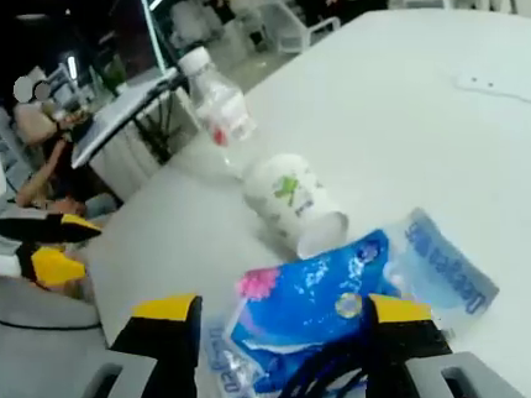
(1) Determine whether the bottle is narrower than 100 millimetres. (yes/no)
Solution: Yes
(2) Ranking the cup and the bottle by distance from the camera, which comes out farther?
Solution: The bottle
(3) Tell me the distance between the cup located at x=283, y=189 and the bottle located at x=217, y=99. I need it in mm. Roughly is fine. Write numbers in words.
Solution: One hundred twenty-eight millimetres
